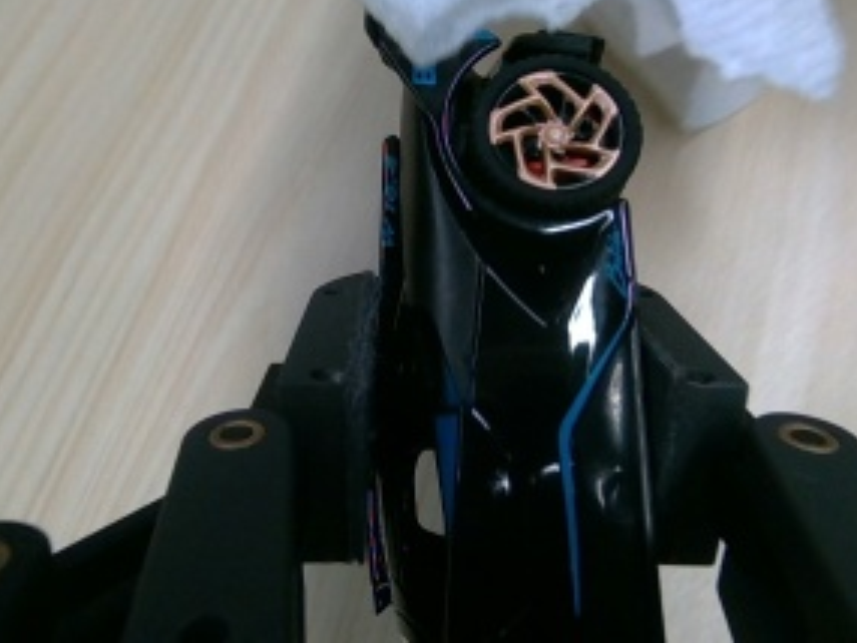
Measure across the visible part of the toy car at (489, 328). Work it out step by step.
Physical size ≈ 3.4 cm
Edges: (379, 332), (631, 324)
Size in pixels = √((631 - 379)² + (332 - 324)²) = 252 px
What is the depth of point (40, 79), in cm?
19.4
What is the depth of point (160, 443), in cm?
15.2
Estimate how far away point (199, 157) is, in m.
0.177
